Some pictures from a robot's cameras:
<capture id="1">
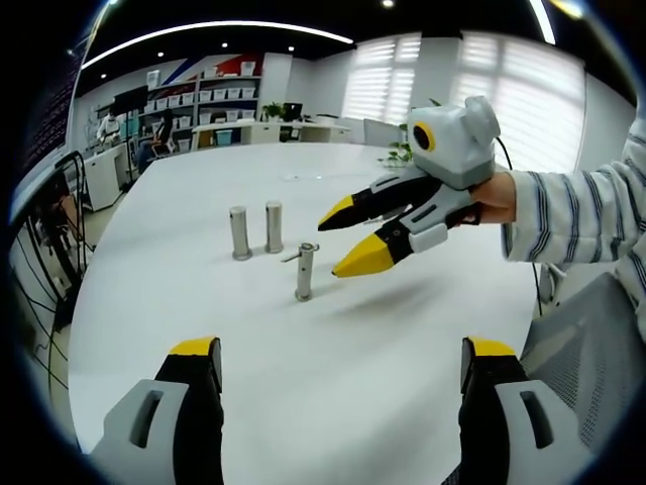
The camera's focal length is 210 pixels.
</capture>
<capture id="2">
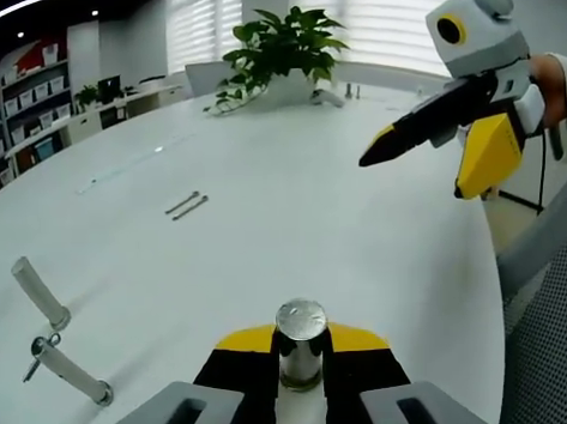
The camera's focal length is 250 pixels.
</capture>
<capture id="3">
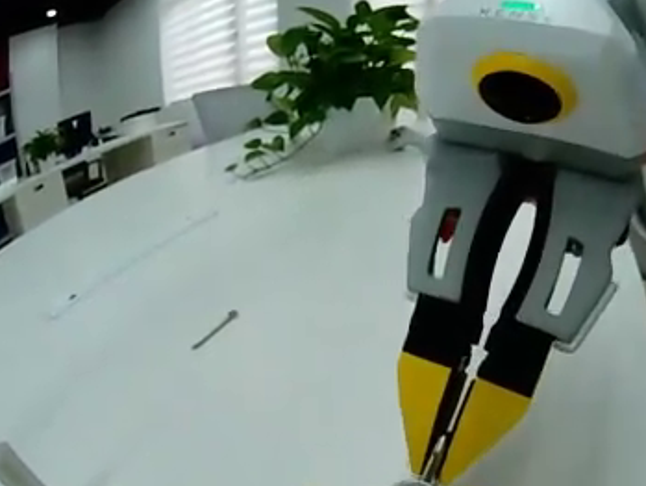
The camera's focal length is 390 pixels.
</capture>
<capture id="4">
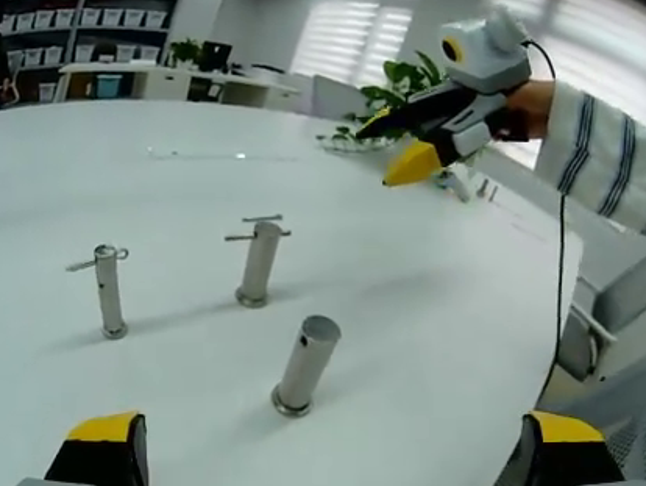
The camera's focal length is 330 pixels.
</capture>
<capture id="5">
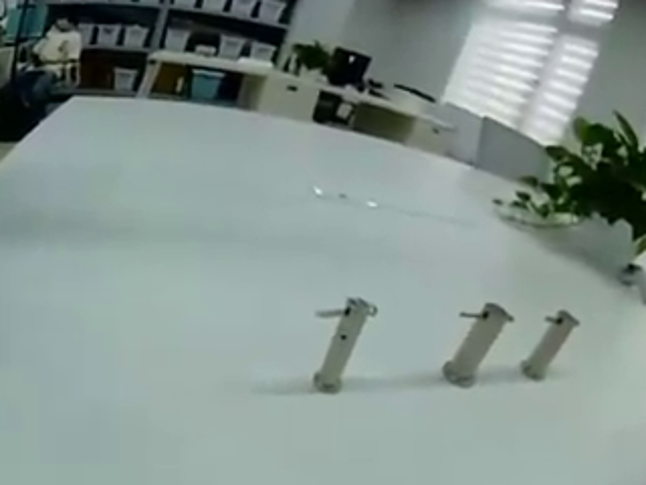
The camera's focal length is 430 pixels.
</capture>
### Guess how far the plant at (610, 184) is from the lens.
31.4 in

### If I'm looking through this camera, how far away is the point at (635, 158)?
31.4 in

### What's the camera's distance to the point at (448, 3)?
167.6 in

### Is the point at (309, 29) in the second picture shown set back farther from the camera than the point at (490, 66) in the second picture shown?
yes

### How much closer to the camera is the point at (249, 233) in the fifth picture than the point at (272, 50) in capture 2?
10.7 in

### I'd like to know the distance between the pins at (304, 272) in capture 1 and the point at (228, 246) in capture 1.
5.6 in

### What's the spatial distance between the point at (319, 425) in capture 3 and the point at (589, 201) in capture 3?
7.3 in

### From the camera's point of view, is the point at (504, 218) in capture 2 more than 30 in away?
yes

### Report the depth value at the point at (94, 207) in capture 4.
11.7 in

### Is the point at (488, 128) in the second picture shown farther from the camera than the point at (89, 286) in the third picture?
no

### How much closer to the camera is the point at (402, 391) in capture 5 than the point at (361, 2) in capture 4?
107.0 in

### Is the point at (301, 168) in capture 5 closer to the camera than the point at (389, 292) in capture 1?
no

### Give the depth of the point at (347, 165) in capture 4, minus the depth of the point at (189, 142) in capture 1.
-106.0 in

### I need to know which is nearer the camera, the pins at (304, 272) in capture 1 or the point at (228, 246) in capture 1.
the pins at (304, 272) in capture 1

